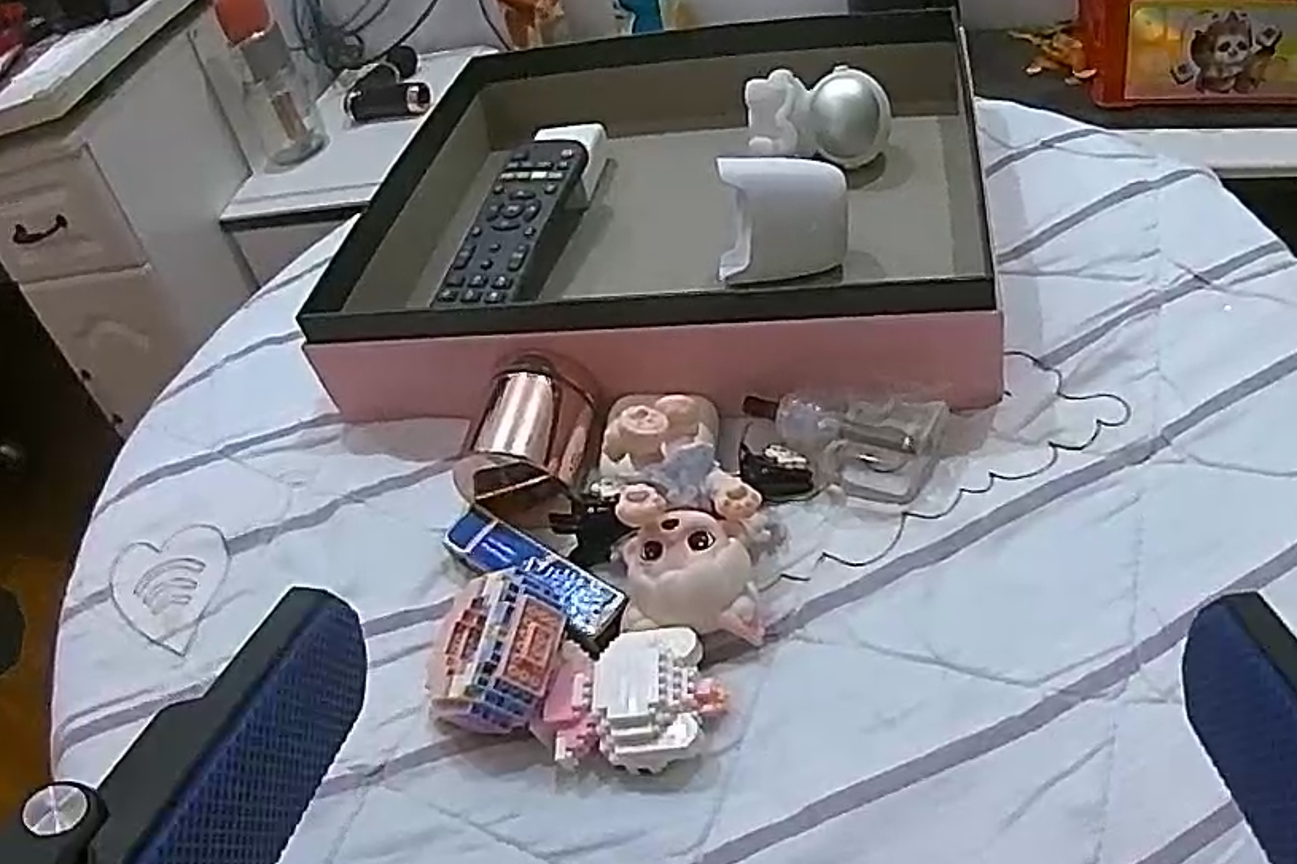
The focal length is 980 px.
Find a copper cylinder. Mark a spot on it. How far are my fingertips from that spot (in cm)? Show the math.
Where the fingertips would meet: pixel (775, 594), depth ≈ 12.9 cm
Copper cylinder: pixel (525, 457), depth ≈ 33.0 cm
Ahead = object depth - fingertip depth = 33.0 - 12.9 = 20.1 cm
Right of the fingertips ≈ -8.4 cm
Down from the fingertips ≈ 1.0 cm
Distance = √(ahead² + right² + down²) = √(20.1² + (-8.4)² + 1.0²) = 21.8 cm
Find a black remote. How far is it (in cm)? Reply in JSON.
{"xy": [525, 220], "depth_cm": 44.6}
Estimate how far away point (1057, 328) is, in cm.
38.3
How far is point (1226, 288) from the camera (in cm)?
38.3
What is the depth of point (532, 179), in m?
0.465
